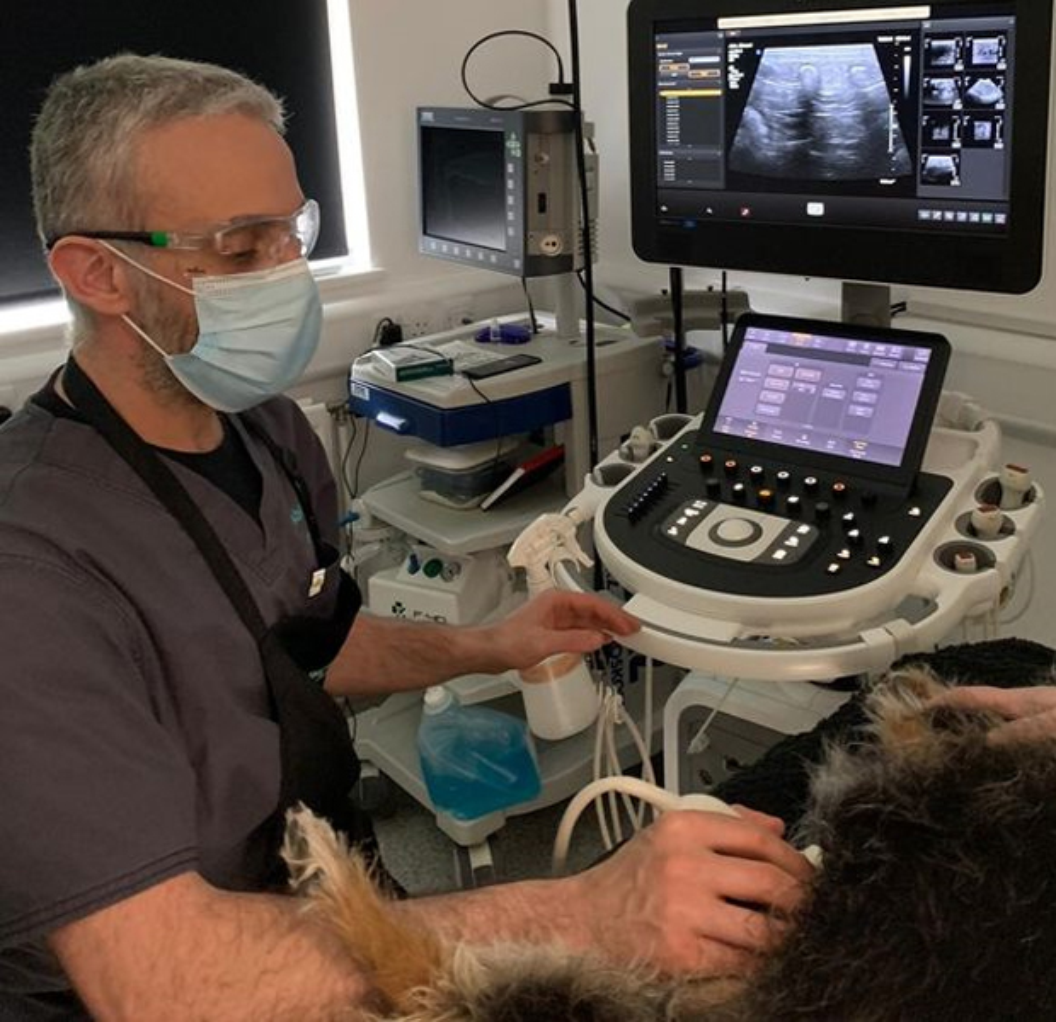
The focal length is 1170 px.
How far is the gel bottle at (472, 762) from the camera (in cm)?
223.4
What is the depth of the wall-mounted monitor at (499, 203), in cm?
215.8
